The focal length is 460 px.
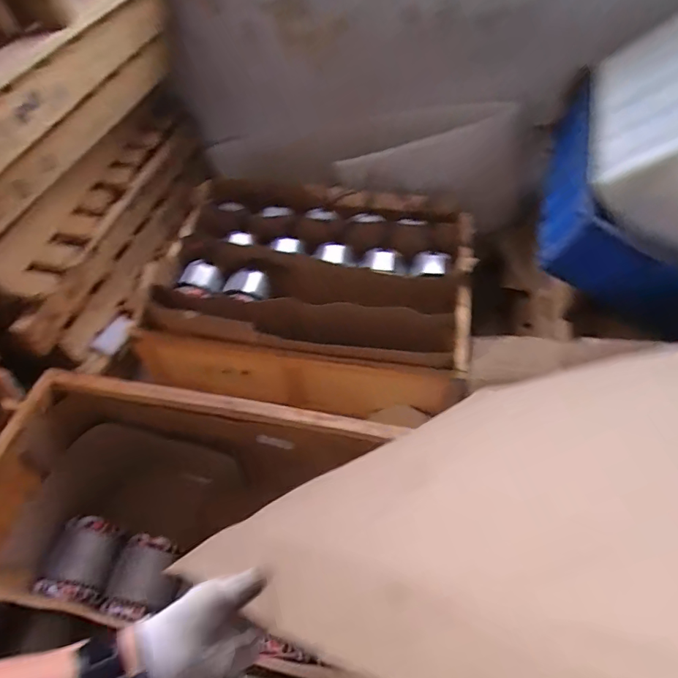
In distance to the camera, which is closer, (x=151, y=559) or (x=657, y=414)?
(x=657, y=414)

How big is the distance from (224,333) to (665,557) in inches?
38.91

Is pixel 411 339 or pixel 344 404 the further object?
pixel 344 404

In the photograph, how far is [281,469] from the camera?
1.14 metres

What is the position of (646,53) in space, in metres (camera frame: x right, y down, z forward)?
(0.749, -0.696, 1.120)

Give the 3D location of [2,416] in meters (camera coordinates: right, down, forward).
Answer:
(-0.784, 0.181, 1.072)

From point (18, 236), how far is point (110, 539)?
0.86 meters

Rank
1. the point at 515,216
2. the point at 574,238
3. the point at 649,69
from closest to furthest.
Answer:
1. the point at 574,238
2. the point at 649,69
3. the point at 515,216

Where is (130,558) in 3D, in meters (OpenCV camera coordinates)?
(-0.477, 0.501, 1.051)

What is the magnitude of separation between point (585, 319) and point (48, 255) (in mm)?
1328

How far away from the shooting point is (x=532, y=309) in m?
1.48

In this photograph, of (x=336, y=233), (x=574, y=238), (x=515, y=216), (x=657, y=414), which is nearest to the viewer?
(x=657, y=414)

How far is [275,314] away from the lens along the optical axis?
1.23 m

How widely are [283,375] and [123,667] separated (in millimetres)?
938

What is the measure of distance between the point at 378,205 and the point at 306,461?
92.6 centimetres

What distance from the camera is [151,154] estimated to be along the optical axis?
1516 mm

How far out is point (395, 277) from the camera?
1319 mm

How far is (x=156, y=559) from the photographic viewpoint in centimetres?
106.2

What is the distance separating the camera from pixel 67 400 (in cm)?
101.2

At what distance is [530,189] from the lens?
1.60m

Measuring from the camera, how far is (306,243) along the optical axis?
147.4 centimetres

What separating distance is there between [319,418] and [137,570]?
57.1 centimetres

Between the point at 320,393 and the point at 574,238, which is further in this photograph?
the point at 320,393
